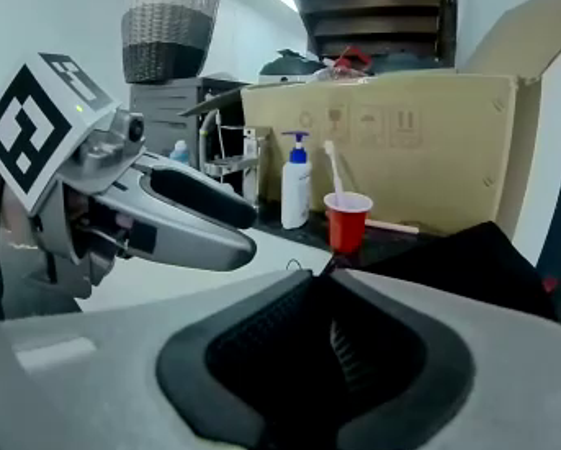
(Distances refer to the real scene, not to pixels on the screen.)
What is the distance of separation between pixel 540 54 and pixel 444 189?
266 mm

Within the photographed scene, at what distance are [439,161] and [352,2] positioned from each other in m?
1.893

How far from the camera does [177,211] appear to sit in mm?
150

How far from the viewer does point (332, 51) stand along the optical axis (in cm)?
195.2

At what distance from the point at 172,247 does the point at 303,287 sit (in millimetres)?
85

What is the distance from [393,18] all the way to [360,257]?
6.848 feet

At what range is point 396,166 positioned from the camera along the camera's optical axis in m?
0.373

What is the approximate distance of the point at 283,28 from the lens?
2.599 metres

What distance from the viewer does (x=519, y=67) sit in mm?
227

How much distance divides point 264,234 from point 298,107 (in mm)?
243

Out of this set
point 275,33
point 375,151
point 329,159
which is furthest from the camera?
point 275,33

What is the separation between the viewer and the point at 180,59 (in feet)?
2.526

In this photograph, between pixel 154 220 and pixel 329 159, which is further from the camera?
pixel 329 159

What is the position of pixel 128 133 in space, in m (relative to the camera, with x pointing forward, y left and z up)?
(0.164, 0.115, 0.060)

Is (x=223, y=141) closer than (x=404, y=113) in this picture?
No

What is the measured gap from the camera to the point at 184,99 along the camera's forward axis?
2.514 feet

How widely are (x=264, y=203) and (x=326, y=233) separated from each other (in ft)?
0.547

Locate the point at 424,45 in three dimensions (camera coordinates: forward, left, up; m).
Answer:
(1.492, -1.225, 1.484)

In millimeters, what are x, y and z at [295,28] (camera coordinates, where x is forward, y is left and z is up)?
(2675, -123, 2653)

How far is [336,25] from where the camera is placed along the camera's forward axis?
164.4cm

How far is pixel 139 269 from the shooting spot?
0.368 metres

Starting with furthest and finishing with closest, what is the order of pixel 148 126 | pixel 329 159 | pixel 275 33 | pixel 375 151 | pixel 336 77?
pixel 275 33, pixel 148 126, pixel 336 77, pixel 329 159, pixel 375 151

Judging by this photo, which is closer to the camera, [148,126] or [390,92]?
[390,92]
